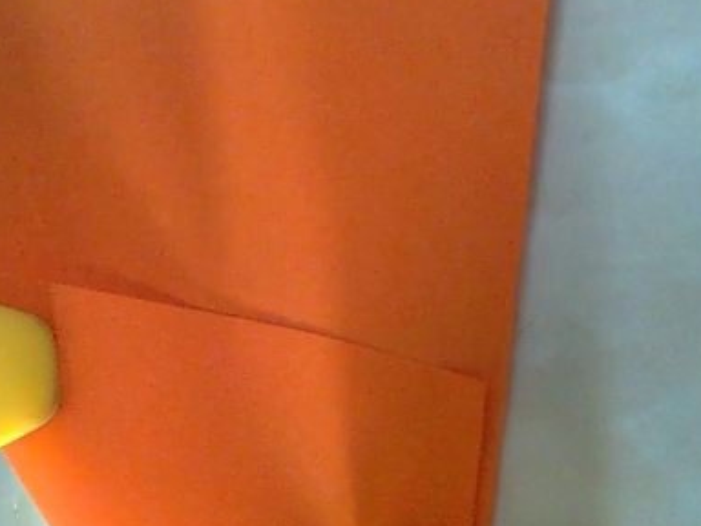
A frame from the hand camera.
(1) Camera distance of the sheet near (261, 99) (cm)? Use a full sentence.
Solution: The depth at the sheet near (261, 99) is 9.9 cm.
(2) Camera distance of point (329, 59) (cm)? Use a full sentence.
Solution: The depth at point (329, 59) is 9.3 cm.
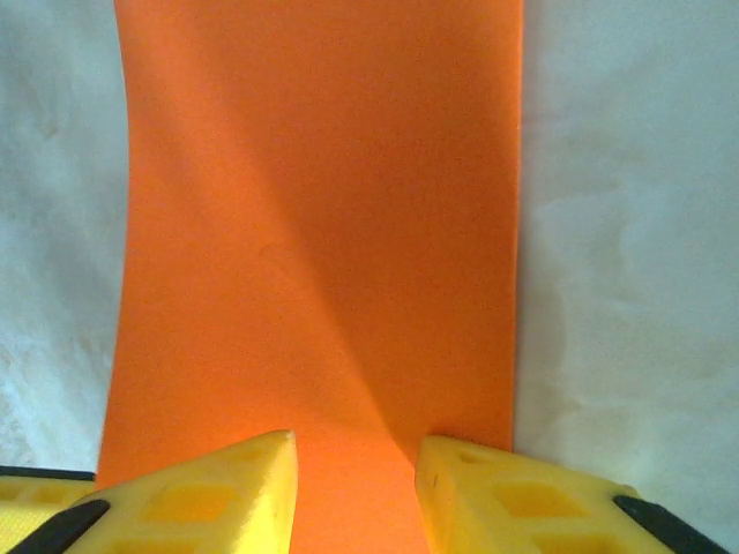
(3) Camera distance of point (135, 251) (cm)? Use a full sentence.
Solution: The depth at point (135, 251) is 13.0 cm.
(4) Camera distance of the paper near (325, 208) (cm)? Use a full sentence.
Solution: The depth at the paper near (325, 208) is 9.1 cm.
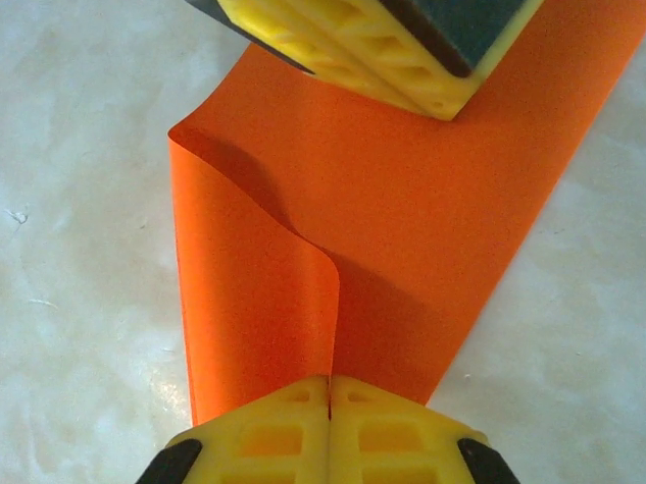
(5) Camera distance of the paper near (427, 222) (cm)? Use a full sentence.
Solution: The depth at the paper near (427, 222) is 9.8 cm.
(6) Camera distance of point (362, 252) (cm)? Use a full sentence.
Solution: The depth at point (362, 252) is 10.0 cm.
